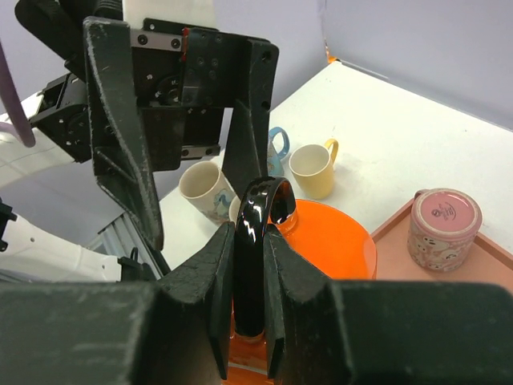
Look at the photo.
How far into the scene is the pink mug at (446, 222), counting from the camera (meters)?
Approximately 0.427 meters.
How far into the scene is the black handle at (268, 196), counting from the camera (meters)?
Approximately 0.136 meters.
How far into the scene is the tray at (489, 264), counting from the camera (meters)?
Approximately 0.483 meters.
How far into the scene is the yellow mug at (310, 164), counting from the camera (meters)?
Approximately 0.656 meters.
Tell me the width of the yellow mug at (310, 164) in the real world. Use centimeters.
That'd be about 8.6 centimeters.
